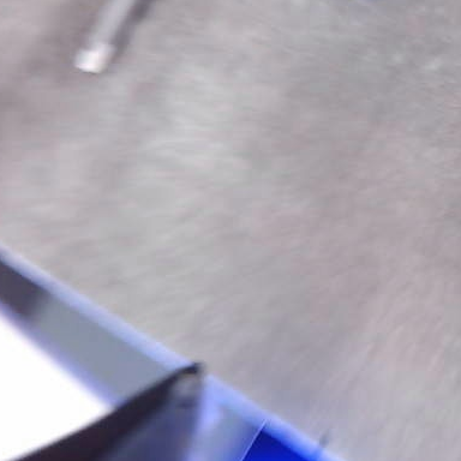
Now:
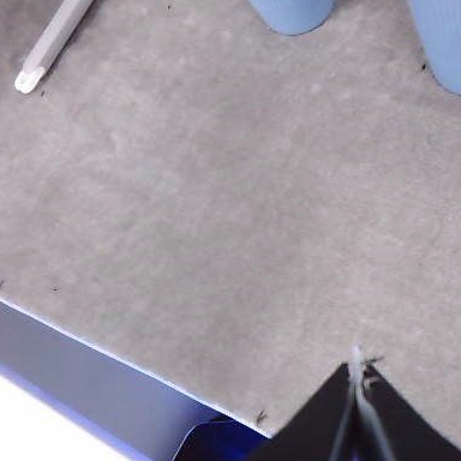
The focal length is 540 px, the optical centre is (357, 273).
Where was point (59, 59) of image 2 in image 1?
[124, 35]
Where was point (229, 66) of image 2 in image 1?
[301, 36]
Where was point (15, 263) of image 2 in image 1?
[74, 254]
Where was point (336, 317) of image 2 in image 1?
[413, 333]
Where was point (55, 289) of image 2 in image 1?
[115, 283]
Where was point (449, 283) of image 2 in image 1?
out of view
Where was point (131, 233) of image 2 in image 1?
[190, 225]
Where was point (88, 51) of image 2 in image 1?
[154, 25]
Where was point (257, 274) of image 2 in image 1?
[323, 277]
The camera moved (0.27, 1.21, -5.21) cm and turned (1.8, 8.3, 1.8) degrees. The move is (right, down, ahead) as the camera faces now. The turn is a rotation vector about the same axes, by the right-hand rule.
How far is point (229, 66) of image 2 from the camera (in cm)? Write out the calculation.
Same point in image 1: (301, 36)
Lens distortion: small
Corrected for the turn = (301, 36) rotated by (-1.8, -8.3, -1.8) degrees = (214, 53)
Disparity in x = 214 - 229 = -15 px
Pixels from centre = 214 - 357 = -143 px
Depth = (focal length * move right - pixels from centre * move ahead) / disparity = (540 * 0.27 - (-143) * (-5.21)) / (-15) = (145.8 - 745.03) / (-15) = -599.23 / (-15) = 39.9 cm
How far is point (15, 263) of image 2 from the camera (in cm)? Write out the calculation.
Same point in image 1: (74, 254)
Lens distortion: small
Corrected for the turn = (74, 254) rotated by (-1.8, -8.3, -1.8) degrees = (-35, 281)
Disparity in x = -35 - 15 = -50 px
Pixels from centre = -35 - 357 = -392 px
Depth = (focal length * move right - pixels from centre * move ahead) / disparity = (540 * 0.27 - (-392) * (-5.21)) / (-50) = (145.8 - 2042.32) / (-50) = -1896.52 / (-50) = 37.9 cm
